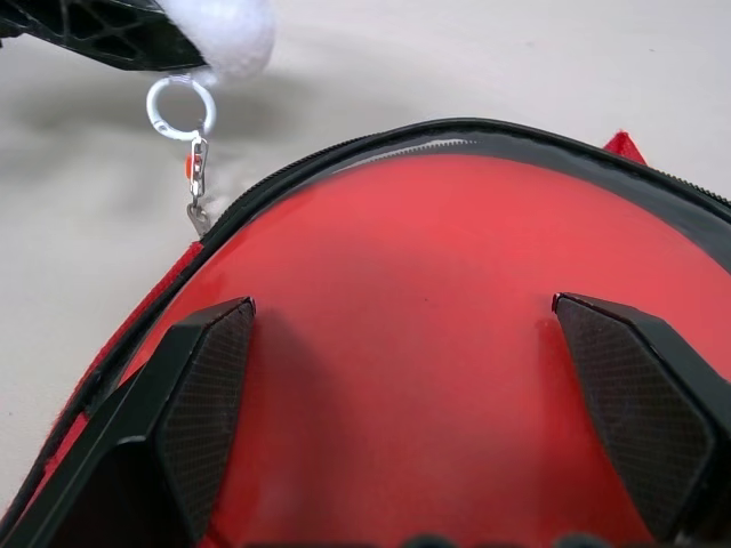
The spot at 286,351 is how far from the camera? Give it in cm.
Approximately 10.1 cm.
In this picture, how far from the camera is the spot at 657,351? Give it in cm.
Approximately 6.9 cm.
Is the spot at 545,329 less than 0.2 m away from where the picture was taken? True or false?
True.
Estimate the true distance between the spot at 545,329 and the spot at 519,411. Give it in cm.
Approximately 2.2 cm.
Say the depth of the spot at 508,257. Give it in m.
Approximately 0.114 m.
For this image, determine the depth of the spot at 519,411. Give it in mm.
Approximately 92 mm.
